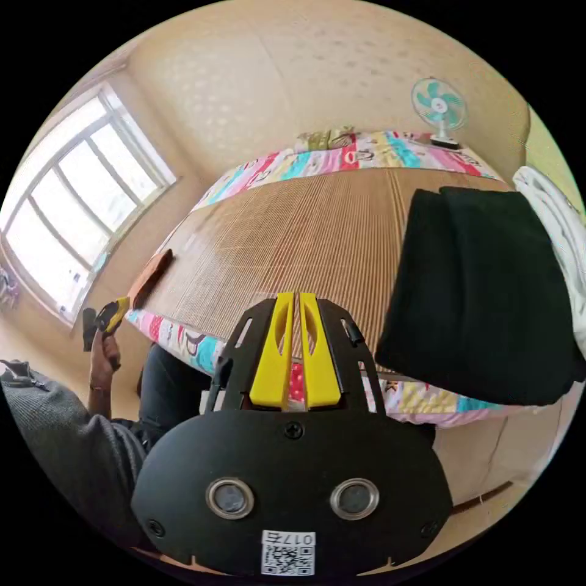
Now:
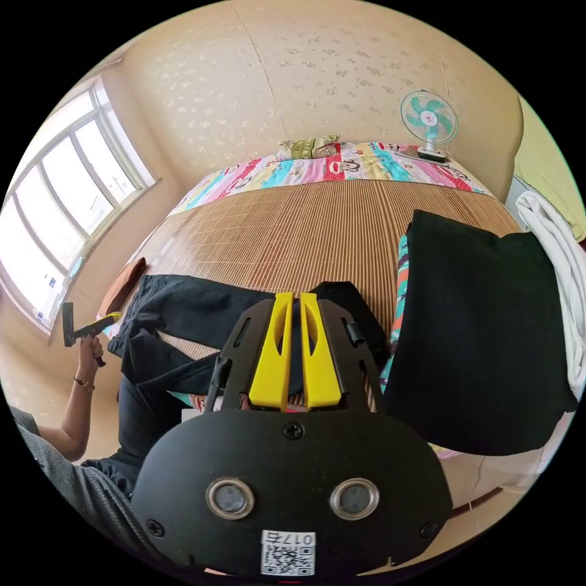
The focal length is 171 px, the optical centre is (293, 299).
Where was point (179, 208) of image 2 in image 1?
[201, 203]
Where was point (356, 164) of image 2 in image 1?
[371, 153]
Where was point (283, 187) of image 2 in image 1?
[301, 178]
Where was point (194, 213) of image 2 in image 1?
[216, 207]
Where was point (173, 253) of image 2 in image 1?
[198, 245]
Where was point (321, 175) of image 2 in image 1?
[337, 165]
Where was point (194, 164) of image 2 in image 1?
[214, 160]
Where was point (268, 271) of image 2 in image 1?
[287, 255]
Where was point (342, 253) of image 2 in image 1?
[355, 237]
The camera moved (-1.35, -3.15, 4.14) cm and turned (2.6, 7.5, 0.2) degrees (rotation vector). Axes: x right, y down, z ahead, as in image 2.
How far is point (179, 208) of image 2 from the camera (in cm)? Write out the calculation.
In image 1: (201, 203)
Lens distortion: too large to triangulate
Depth by eye ≈ 105.5 cm
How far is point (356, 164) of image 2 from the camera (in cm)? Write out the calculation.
In image 1: (371, 153)
Lens distortion: too large to triangulate
Depth by eye ≈ 69.5 cm
